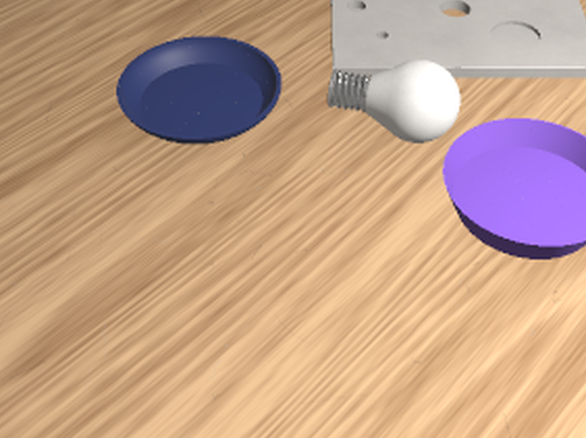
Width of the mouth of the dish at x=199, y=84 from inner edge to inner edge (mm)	104
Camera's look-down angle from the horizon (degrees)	47
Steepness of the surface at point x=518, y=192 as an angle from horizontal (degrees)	0
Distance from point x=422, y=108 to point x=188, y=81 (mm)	175
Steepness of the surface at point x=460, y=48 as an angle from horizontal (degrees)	0
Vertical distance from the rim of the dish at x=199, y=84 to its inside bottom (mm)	14
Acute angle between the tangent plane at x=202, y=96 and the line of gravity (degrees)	90
